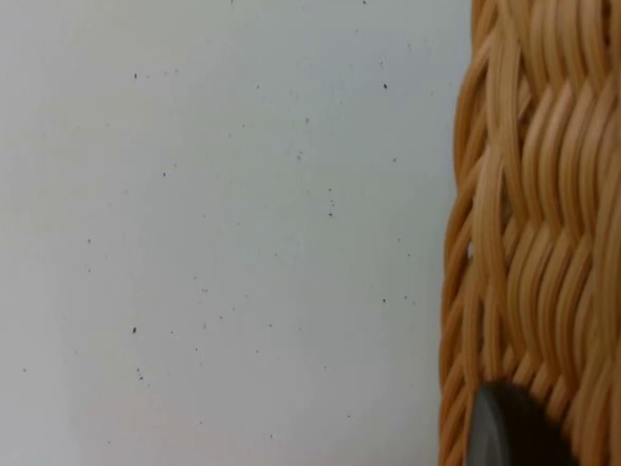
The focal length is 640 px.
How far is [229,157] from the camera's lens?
197 mm

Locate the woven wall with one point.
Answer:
[545,242]

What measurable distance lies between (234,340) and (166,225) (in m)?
0.04

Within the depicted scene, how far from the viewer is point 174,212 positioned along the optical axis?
0.19m

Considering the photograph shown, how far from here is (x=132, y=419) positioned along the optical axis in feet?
0.62

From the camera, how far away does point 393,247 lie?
22.7 centimetres

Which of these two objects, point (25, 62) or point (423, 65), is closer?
point (25, 62)

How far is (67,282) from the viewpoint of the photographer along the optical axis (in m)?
0.18

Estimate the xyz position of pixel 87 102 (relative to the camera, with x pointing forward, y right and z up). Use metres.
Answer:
(0.177, -0.061, 0.036)

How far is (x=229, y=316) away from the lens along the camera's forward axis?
201mm

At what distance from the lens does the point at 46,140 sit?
0.568ft

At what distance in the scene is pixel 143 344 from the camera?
0.19 metres

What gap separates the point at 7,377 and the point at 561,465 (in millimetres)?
144

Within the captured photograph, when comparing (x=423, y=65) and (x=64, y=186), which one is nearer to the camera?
(x=64, y=186)

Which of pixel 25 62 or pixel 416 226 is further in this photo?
pixel 416 226

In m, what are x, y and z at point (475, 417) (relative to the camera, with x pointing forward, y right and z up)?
(0.117, 0.030, -0.033)

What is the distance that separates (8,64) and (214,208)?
6.6cm

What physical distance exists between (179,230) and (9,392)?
63 millimetres
